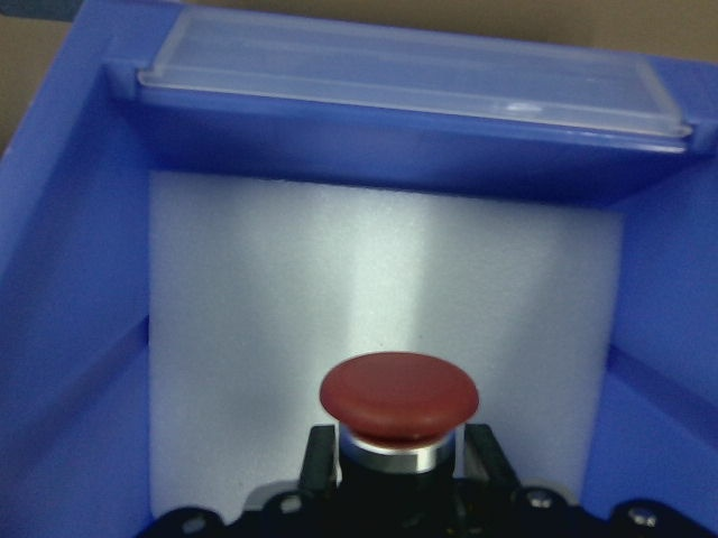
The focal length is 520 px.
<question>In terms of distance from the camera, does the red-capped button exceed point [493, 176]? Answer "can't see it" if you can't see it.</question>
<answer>no</answer>
